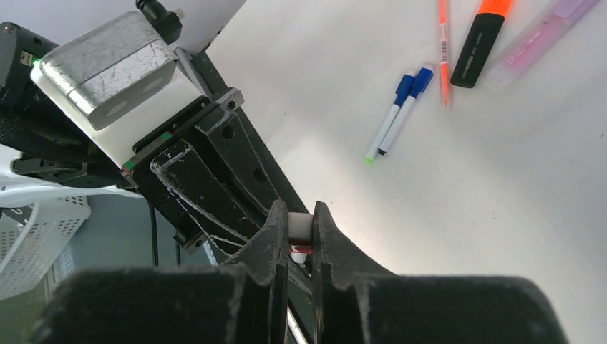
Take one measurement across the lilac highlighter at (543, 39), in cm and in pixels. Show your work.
Real span ≈ 2.5 cm
Opposite edges: (532, 26), (551, 47)
Span in pixels = √((551 - 532)² + (47 - 26)²) = 28 px
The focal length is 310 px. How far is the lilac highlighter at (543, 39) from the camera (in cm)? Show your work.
Depth = focal length × real span / span in pixels = 310 × 2.5 / 28 = 27.7 cm
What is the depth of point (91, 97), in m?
0.12
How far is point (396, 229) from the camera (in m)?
0.32
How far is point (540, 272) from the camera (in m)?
0.25
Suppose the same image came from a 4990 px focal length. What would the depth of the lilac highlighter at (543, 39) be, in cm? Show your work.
Depth = focal length × real span / span in pixels = 4990 × 2.5 / 28 = 445.5 cm
